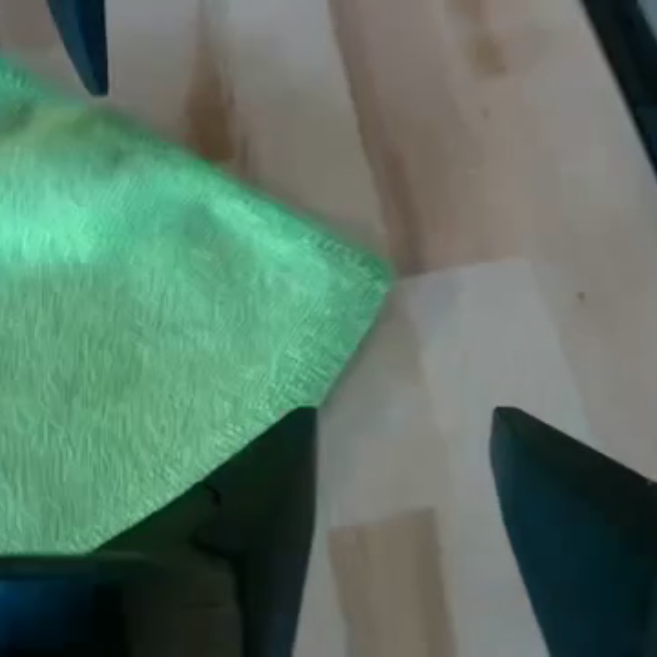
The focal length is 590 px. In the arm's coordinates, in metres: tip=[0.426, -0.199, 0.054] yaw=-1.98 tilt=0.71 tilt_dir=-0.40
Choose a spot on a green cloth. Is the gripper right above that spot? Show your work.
Green cloth: at (61, 311)
Spot straight below the gripper: (399, 478)
Gap right in the picture ≈ -0.099 m
Gap up in the picture ≈ 0.047 m
Picture right, in the arm's axes = (cos(yaw), sin(yaw)) = (cos(-1.98), sin(-1.98)) = (-0.398, -0.917)
Picture up, in the arm's axes = (-sin(yaw), cos(yaw)) = (0.917, -0.398)
Move = gap right × picture right + gap up × picture up = -0.099 × (-0.398, -0.917) + 0.047 × (0.917, -0.398) = (0.083, 0.072) m
Target = tip + move = (0.426, -0.199) + (0.083, 0.072) = (0.509, -0.127) m
Distance to move = √(0.083² + 0.072²) = 0.110 m
Lined up (within 0.02 m)? 0.110 ≥ 0.02, so no
